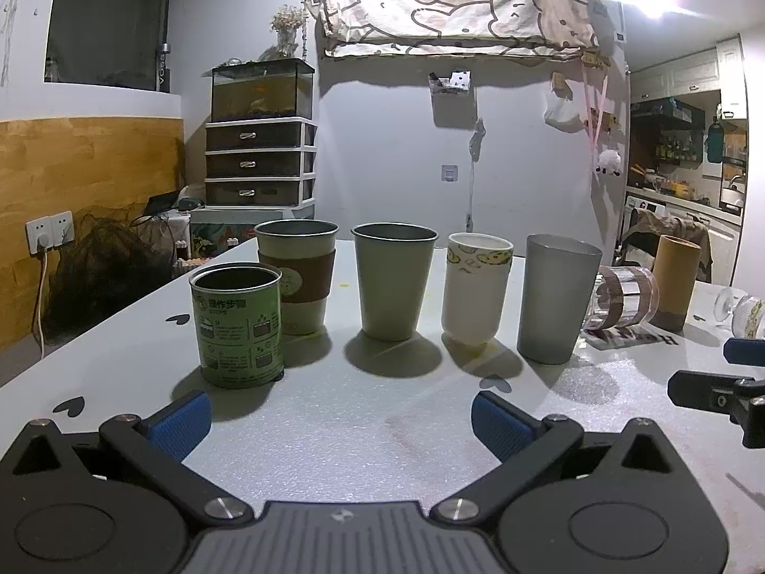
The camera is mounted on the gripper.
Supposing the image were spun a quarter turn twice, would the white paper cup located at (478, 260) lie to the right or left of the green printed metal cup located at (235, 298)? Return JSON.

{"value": "left"}

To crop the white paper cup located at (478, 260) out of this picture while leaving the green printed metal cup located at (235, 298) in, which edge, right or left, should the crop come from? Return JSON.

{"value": "right"}

